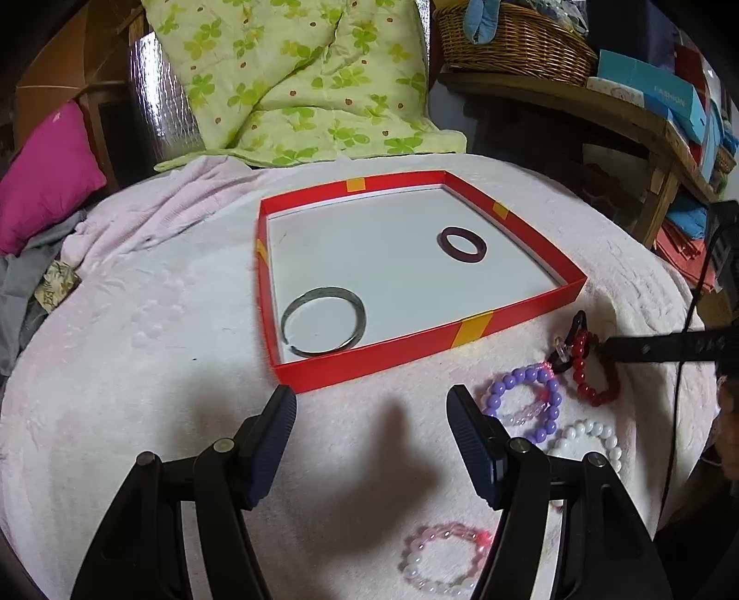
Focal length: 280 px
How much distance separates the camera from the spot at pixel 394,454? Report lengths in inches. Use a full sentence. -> The camera depth at the spot at pixel 394,454 is 5.6 in.
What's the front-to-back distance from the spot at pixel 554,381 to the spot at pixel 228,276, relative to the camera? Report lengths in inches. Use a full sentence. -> The front-to-back separation from the spot at pixel 554,381 back to the spot at pixel 228,276 is 4.3 in.
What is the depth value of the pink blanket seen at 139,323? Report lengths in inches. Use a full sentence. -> The depth of the pink blanket seen at 139,323 is 8.5 in.
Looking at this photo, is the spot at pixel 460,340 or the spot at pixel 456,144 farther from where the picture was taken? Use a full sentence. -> Of the spot at pixel 460,340 and the spot at pixel 456,144, the more distant from the viewpoint is the spot at pixel 456,144.
